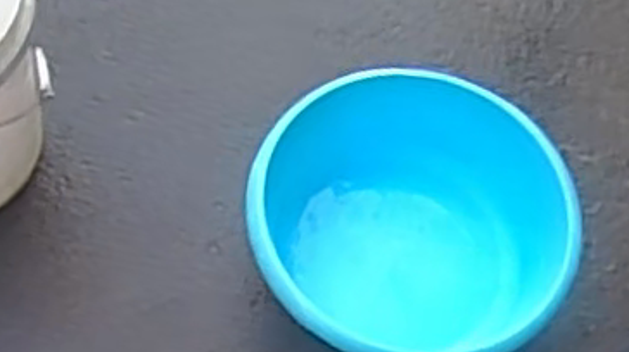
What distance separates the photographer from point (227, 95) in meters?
1.606

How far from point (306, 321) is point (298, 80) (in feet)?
1.346

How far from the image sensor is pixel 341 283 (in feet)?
4.781

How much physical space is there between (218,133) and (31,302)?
355 mm

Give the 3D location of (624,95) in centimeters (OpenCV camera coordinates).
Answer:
(46.2, -12.2, 167.3)

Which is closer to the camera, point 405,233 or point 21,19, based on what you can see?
point 21,19

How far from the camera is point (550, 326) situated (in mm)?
1454

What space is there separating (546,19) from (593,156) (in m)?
0.242

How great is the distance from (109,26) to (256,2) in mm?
230

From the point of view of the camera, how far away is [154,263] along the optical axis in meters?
1.484

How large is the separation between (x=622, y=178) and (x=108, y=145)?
2.420ft

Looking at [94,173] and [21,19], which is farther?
[94,173]

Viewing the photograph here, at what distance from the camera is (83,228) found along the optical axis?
4.917 ft

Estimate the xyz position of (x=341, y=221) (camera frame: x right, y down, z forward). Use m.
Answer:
(0.036, 0.062, 1.519)

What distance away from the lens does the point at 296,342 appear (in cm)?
143.5

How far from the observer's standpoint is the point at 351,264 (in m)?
1.484

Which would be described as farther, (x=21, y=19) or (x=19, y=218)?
(x=19, y=218)

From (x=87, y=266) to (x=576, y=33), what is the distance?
2.711 feet

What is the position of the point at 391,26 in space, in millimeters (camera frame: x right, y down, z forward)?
(117, -229, 1673)

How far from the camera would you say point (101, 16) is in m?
1.652

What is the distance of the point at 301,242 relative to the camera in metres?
1.488
